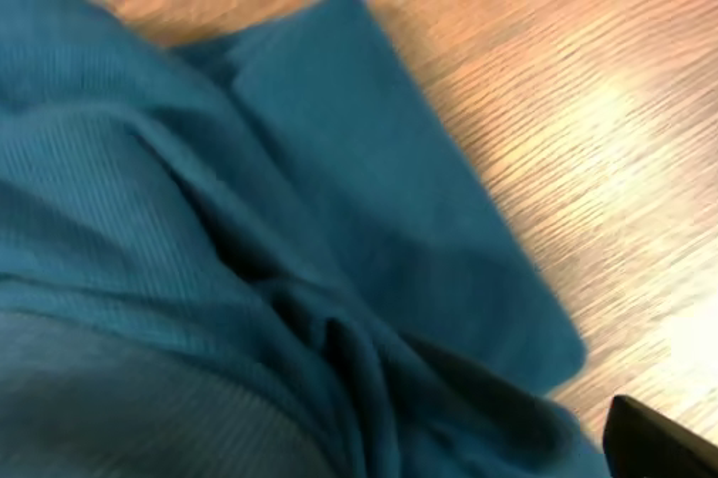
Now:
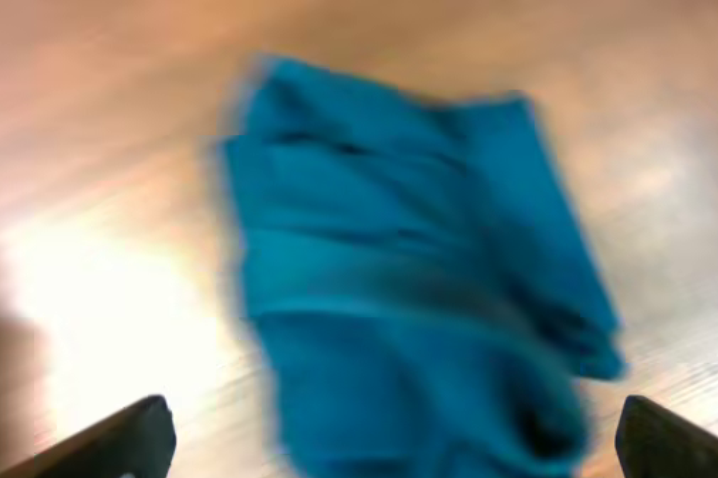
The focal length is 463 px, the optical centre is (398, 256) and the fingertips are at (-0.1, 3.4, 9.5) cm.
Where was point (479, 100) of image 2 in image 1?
[277, 16]
